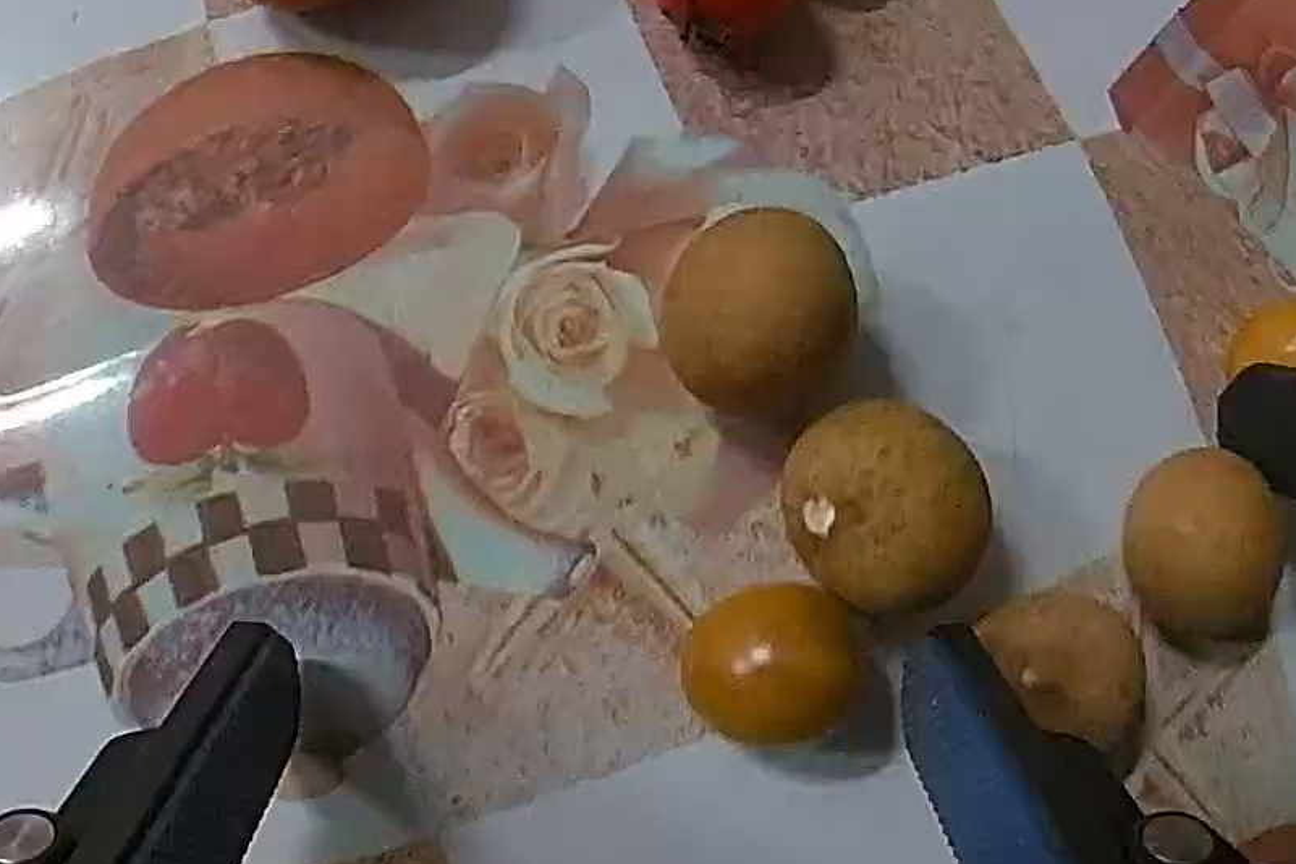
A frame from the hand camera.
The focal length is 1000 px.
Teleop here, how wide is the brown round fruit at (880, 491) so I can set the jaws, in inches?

1.0

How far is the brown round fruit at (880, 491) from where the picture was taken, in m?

0.113

